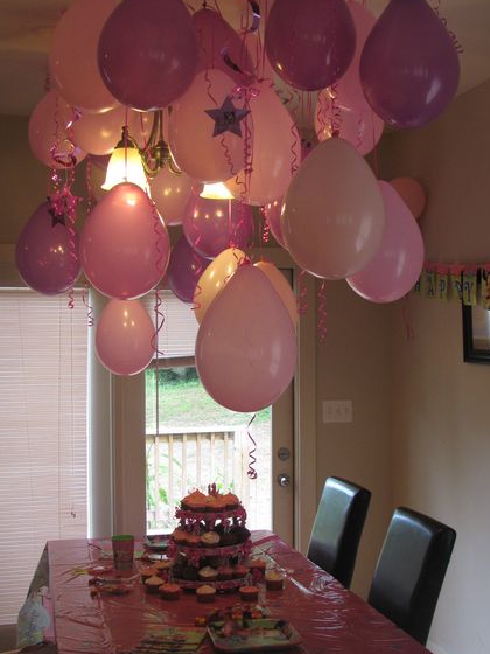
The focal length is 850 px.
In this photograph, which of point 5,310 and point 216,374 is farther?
point 5,310

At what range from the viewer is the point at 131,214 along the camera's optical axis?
2016mm

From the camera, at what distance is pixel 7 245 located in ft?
12.6

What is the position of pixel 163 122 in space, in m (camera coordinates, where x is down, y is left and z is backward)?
(-0.60, 0.24, -2.51)

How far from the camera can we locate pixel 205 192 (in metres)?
2.27

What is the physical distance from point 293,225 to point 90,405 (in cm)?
250

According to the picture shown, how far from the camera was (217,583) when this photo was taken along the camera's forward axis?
250 centimetres

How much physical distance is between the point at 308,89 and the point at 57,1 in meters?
1.19

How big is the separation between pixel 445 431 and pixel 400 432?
448 mm

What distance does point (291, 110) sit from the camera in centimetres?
369

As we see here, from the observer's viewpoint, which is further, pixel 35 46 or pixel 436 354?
pixel 436 354

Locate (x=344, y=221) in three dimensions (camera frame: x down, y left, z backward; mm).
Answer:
(-202, -191, -1633)

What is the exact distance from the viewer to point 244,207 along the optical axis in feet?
7.46

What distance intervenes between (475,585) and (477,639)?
8.3 inches

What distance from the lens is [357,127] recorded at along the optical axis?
210cm

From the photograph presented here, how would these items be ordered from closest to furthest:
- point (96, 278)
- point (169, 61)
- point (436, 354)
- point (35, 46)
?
point (169, 61) < point (96, 278) < point (35, 46) < point (436, 354)

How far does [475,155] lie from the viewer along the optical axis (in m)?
3.48

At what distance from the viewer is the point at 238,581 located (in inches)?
99.6

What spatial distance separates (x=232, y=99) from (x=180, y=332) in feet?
7.54

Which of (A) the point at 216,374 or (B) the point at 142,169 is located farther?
(B) the point at 142,169

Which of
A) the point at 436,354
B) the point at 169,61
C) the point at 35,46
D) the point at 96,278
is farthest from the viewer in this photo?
the point at 436,354

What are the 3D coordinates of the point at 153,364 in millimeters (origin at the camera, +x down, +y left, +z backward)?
(181, 437, -4054)

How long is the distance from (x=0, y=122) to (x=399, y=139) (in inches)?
74.0
